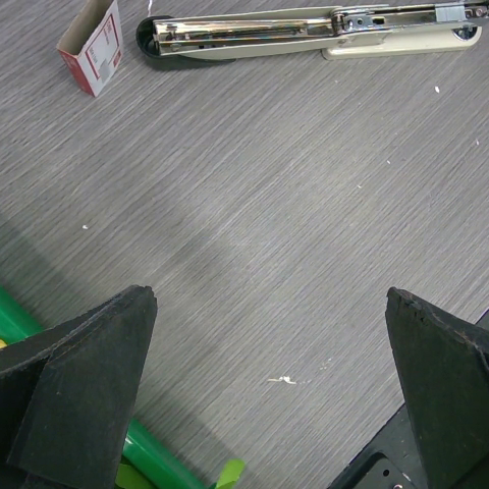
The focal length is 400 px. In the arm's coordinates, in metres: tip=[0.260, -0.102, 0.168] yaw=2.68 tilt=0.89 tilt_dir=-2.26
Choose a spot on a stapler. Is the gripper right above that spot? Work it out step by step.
Stapler: pixel (369, 31)
Going straight down, the gripper lands at: (215, 267)
Gap right in the image ≈ 0.110 m
Gap up in the image ≈ 0.176 m
Image right, in the arm's axes = (cos(yaw), sin(yaw)) = (cos(2.68), sin(2.68)) = (-0.895, 0.445)
Image up, in the arm's axes = (-sin(yaw), cos(yaw)) = (-0.445, -0.895)
Move = gap right * image right + gap up * image up = 0.110 * (-0.895, 0.445) + 0.176 * (-0.445, -0.895) = (-0.177, -0.109) m
Goal = tip + move = (0.260, -0.102) + (-0.177, -0.109) = (0.083, -0.211) m
Distance to move = sqrt((-0.177)^2 + (-0.109)^2) = 0.208 m
Lined up (within 0.02 m)? 0.208 >= 0.02, so no
